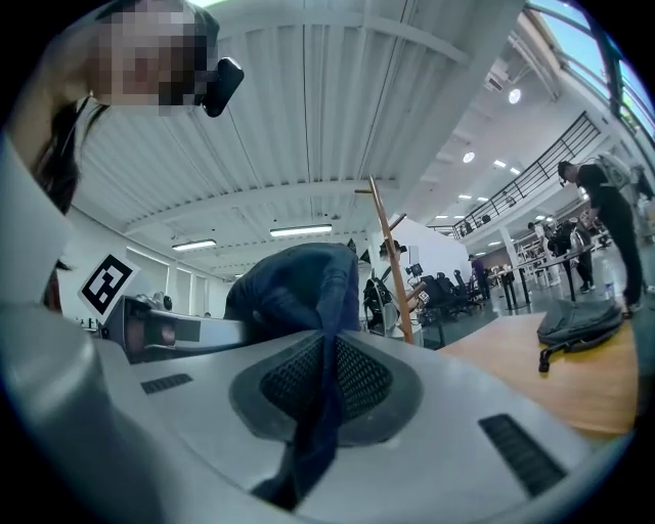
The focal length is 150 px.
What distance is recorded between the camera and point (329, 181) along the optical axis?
226.5cm

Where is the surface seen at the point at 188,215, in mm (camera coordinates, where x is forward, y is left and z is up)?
(2087, 2438, 729)

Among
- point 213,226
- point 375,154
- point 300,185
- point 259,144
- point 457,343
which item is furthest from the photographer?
point 213,226

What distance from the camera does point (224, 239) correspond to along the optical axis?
3576 millimetres

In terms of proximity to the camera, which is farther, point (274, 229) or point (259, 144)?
point (274, 229)

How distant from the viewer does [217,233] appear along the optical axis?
10.546 ft

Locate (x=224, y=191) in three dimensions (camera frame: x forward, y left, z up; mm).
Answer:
(2100, 1682, 1054)

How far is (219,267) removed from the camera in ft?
16.690

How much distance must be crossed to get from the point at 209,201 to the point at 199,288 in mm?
4384

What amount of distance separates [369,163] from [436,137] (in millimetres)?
955

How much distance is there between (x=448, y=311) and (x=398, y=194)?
316.1 centimetres

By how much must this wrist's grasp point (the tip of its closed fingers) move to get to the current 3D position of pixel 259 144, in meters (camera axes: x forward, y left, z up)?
(1.405, 0.826, 1.396)

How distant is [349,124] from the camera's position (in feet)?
4.667

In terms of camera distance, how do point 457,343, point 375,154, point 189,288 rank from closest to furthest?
point 457,343 → point 375,154 → point 189,288

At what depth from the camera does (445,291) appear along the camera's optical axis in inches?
126.84

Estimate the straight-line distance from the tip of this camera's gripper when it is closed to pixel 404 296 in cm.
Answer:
51.3

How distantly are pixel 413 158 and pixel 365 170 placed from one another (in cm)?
72.2

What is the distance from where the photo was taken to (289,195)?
7.298 ft

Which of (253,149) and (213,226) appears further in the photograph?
(213,226)

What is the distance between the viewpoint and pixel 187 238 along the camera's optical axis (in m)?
3.125

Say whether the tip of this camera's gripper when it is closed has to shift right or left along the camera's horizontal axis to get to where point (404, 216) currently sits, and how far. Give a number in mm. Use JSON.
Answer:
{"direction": "right", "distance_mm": 325}

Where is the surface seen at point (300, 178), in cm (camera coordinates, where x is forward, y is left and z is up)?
(215.6, 43.5, 118.5)

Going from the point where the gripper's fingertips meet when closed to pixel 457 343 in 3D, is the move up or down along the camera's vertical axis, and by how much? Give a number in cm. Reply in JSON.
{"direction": "down", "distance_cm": 55.0}

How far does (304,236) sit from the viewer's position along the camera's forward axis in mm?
4096

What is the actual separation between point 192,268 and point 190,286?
633 mm

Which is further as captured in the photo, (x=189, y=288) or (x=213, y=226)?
(x=189, y=288)

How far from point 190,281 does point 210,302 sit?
40.68 inches
